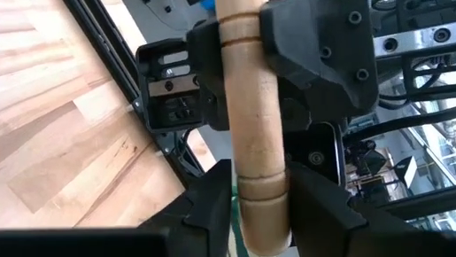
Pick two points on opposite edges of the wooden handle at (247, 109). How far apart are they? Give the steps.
Real span ≈ 1.6 cm
Endpoints: (229, 111), (278, 106)
Span in pixels = sqrt((278 - 229)^2 + (111 - 106)^2) = 49 px
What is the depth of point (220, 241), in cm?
8.2
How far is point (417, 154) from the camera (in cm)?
495.1
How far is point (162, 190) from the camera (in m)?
0.55
